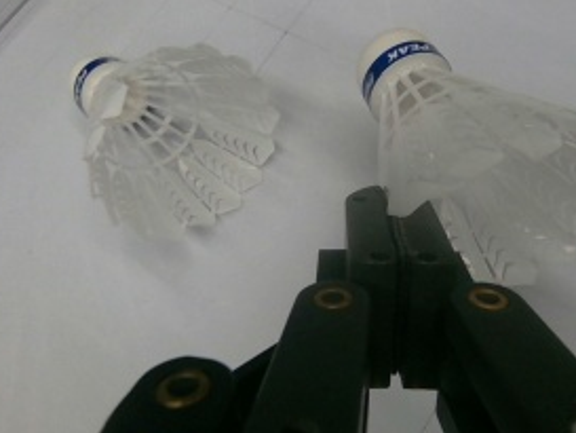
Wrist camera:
Q1. which is nearer, point x=433, y=400 or point x=306, y=17
A1. point x=433, y=400

Q2. How far into the scene is point x=338, y=151, counting from the camera?
A2. about 16.9 cm

Q3. Would point x=359, y=165 be more than 8 cm from the camera in this shot?
A3. yep

Q4. From the camera, how far is point x=241, y=220?
A4. about 17.0 cm

